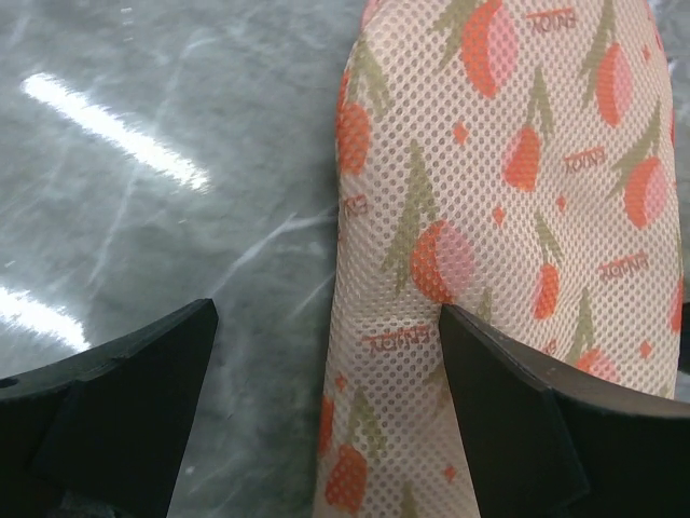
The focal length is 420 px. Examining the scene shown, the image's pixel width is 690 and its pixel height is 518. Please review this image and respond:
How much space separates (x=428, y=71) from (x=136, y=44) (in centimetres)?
10.2

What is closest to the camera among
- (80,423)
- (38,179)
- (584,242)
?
(80,423)

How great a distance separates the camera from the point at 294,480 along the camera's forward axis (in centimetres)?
17.6

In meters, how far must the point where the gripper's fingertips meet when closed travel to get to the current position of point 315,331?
0.030

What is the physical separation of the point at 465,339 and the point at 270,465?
0.103 meters

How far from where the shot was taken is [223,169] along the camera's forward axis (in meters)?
0.160

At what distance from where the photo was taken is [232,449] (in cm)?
16.6

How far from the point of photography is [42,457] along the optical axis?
0.066 meters

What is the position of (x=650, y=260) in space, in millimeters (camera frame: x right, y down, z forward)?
(130, 0, 176)

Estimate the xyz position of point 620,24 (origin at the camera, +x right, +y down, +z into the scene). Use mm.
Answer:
(109, -93, 164)

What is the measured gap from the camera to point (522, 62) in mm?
147

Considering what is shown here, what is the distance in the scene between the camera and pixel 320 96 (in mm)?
172

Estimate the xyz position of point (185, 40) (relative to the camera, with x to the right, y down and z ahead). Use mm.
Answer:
(-57, -81, 152)

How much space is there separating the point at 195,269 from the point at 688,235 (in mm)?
294

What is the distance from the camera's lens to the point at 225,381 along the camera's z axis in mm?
164

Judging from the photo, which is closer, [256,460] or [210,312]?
[210,312]

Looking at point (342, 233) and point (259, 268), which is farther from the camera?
point (259, 268)

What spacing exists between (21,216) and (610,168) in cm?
21.7

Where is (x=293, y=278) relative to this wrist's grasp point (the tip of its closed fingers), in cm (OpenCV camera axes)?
(-1.4, -1.1, 2.3)

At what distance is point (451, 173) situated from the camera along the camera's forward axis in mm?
140

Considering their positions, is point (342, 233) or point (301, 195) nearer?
point (342, 233)

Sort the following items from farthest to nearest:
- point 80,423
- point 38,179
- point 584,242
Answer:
point 584,242 > point 38,179 > point 80,423

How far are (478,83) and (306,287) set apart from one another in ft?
0.323

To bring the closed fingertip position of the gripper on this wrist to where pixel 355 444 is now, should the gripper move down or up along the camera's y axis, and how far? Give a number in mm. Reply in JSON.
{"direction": "down", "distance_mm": 45}

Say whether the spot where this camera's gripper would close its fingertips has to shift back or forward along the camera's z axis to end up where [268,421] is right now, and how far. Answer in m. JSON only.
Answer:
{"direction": "forward", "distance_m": 0.022}

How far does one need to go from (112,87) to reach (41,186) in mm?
41

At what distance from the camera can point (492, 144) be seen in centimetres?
14.5
